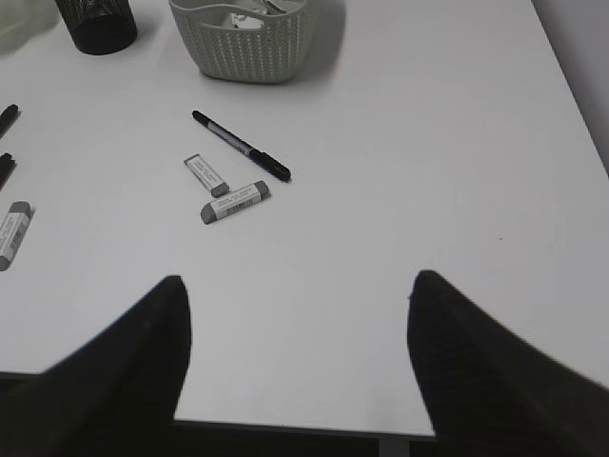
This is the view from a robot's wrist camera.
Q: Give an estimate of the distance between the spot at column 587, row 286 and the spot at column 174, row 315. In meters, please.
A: 0.369 m
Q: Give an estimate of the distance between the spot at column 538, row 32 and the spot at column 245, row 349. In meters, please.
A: 0.514 m
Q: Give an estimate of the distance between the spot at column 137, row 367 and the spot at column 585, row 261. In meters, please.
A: 0.397 m
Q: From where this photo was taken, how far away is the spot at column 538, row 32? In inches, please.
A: 22.7 in
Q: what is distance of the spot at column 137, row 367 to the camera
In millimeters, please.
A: 87 mm
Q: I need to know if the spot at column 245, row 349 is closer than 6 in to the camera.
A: no
